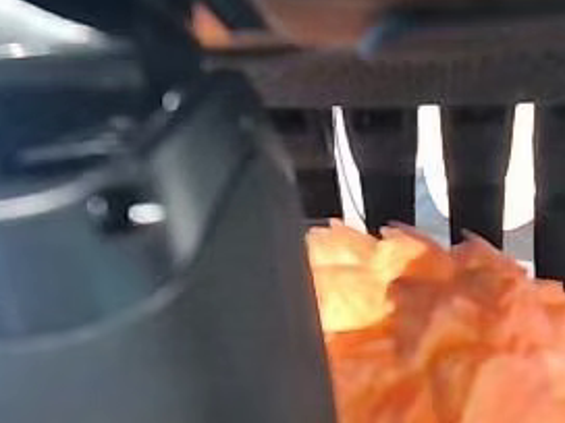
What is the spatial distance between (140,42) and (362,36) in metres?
0.018

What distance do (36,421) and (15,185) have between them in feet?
0.057

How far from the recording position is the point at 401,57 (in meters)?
0.062

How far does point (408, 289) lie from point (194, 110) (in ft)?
0.211

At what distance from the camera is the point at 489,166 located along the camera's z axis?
0.437ft

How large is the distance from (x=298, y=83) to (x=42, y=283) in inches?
1.74

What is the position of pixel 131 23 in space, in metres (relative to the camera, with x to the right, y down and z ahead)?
(-0.011, -0.014, 0.055)

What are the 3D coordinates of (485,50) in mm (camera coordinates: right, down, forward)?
(19, -15, 58)

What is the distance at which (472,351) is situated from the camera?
0.303ft

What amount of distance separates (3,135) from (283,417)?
0.032m

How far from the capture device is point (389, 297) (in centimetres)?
10.5

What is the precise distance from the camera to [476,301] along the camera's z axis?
0.103m

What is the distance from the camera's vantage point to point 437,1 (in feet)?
0.166

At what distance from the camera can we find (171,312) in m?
0.049

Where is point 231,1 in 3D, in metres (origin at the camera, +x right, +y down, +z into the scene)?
(-0.004, -0.017, 0.054)

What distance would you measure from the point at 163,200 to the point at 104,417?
0.056ft

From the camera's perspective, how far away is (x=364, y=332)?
100 millimetres

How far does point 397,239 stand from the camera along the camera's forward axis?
0.382 ft
